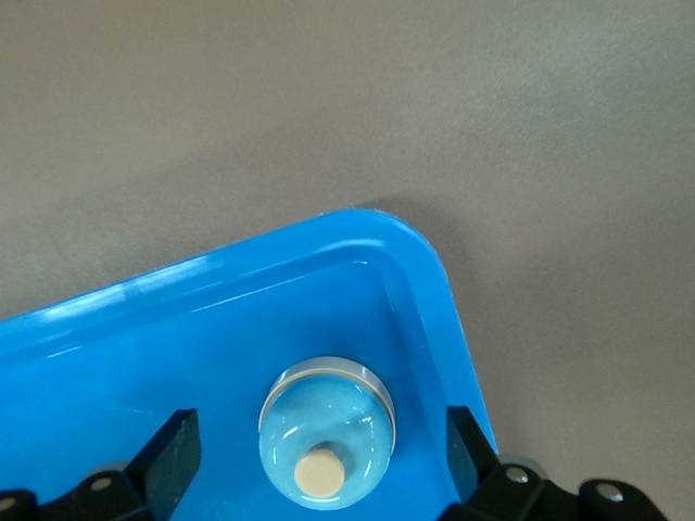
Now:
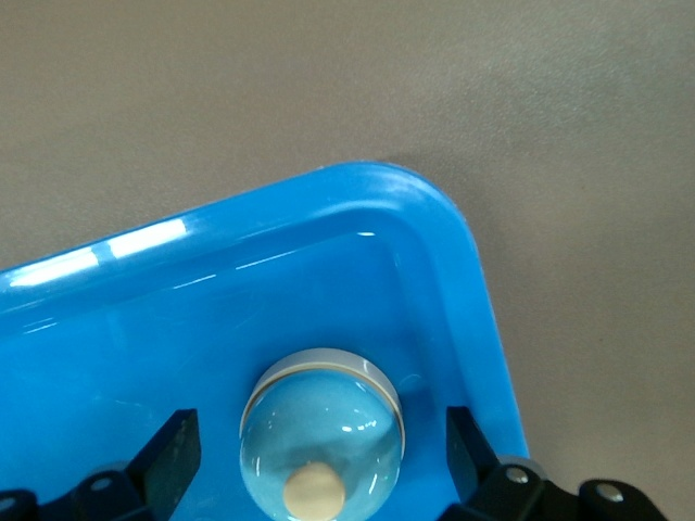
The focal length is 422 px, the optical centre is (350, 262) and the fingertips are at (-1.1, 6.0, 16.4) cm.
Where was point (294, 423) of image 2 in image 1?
[303, 418]
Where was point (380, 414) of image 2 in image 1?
[374, 410]
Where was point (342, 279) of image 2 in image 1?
[341, 300]
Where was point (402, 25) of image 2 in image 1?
[386, 92]
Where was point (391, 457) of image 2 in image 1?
[383, 446]
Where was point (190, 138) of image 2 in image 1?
[211, 187]
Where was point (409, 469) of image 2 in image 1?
[401, 459]
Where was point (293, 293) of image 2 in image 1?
[300, 312]
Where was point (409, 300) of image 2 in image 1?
[398, 316]
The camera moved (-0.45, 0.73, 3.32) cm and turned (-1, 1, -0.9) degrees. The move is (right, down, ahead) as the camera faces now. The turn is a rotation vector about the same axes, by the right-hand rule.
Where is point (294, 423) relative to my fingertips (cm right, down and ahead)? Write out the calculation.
Match in image 1: (303, 418)
Lens distortion: small
Corrected for the turn = (303, 418) rotated by (1, -1, 0.9) degrees = (293, 409)
Shift in y = 409 - 423 = -14 px
Pixels from centre = 409 - 262 = 147 px
Depth = (focal length * move down - pixels from centre * move ahead) / shift = (422 * 0.73 - 147 * 3.32) / (-14) = (308.06 - 488.04) / (-14) = -179.98 / (-14) = 12.9 cm
Right of the camera = (x - centre x) * depth / focal length = (294 - 350) * 12.9 / 422 = -1.7 cm
Down from the camera = (y - centre y) * depth / focal length = (423 - 262) * 12.9 / 422 = 4.9 cm
Offset = (right, down, depth) - fingertips = (-1.7, 4.9, 12.9) - (-1.1, 6.0, 16.4) = (-0.6, -1.1, -3.5) cm
If I closed now, would that point be between the fingertips? maybe
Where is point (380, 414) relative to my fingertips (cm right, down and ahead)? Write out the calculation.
Match in image 1: (374, 410)
Lens distortion: small
Corrected for the turn = (374, 410) rotated by (1, -1, 0.9) degrees = (364, 402)
Shift in x = 364 - 380 = -16 px
Pixels from centre = 364 - 350 = 14 px
Depth = (focal length * move right - pixels from centre * move ahead) / shift = (422 * (-0.45) - 14 * 3.32) / (-16) = (-189.9 - 46.48) / (-16) = -236.38 / (-16) = 14.8 cm
Right of the camera = (x - centre x) * depth / focal length = (380 - 350) * 14.8 / 422 = 1.1 cm
Down from the camera = (y - centre y) * depth / focal length = (414 - 262) * 14.8 / 422 = 5.3 cm
Offset = (right, down, depth) - fingertips = (1.1, 5.3, 14.8) - (-1.1, 6.0, 16.4) = (2.2, -0.7, -1.6) cm
If I closed now, would that point be between the fingertips? maybe
